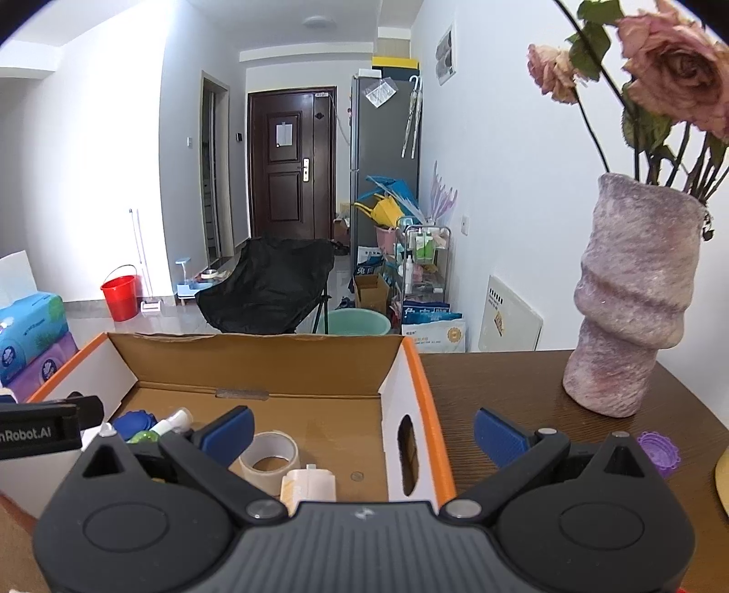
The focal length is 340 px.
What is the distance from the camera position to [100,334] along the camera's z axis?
284 mm

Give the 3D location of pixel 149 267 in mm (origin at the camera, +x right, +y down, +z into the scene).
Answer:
(-1752, -499, 2303)

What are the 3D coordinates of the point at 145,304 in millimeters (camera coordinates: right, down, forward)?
(-1818, -204, 2352)

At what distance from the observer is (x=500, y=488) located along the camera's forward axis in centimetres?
6.2

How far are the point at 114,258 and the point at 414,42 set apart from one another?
326.9 centimetres

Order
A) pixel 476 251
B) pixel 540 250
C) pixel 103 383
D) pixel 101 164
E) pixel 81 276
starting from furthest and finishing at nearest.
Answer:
pixel 81 276, pixel 101 164, pixel 476 251, pixel 540 250, pixel 103 383

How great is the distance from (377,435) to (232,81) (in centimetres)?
444.5

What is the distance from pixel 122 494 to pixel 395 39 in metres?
3.829

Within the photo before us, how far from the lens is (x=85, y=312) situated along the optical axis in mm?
2341

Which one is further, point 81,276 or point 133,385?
point 81,276

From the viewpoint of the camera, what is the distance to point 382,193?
2391 millimetres

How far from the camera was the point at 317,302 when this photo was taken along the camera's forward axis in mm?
1392

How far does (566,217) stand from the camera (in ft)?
2.468

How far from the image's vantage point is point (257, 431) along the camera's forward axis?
28.3cm

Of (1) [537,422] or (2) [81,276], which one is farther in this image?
(2) [81,276]

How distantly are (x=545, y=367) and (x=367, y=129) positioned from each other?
263.1 centimetres

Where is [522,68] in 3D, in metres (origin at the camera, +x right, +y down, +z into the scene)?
(0.524, -0.872, 0.794)

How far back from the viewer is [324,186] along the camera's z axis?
13.731 feet

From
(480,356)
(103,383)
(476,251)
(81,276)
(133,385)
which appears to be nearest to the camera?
(103,383)

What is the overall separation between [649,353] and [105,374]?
56.2cm

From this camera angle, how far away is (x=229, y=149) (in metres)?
3.357

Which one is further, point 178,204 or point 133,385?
point 178,204

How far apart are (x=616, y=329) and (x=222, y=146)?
4129mm
